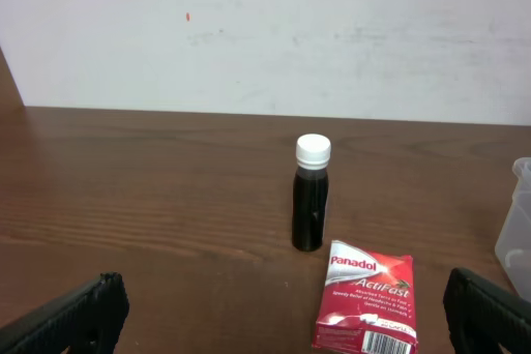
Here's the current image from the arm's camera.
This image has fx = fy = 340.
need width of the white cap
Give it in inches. It's about 1.1 inches across.
